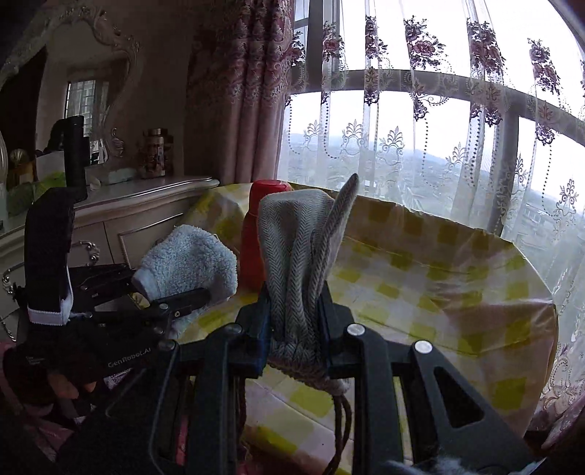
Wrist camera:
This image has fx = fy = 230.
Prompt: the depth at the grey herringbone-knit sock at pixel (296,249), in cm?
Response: It's roughly 10.8 cm from the lens.

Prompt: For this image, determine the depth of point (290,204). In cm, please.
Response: Somewhere near 12.3 cm.

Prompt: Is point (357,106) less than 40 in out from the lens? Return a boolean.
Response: true

